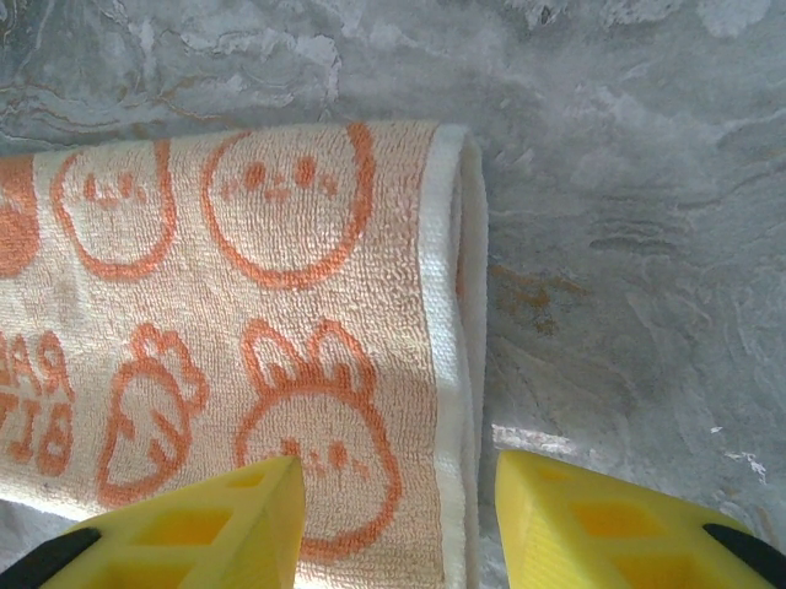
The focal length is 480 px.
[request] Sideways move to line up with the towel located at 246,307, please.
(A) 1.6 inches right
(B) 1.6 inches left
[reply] (B) 1.6 inches left
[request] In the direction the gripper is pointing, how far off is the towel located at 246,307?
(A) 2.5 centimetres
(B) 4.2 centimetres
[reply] (B) 4.2 centimetres
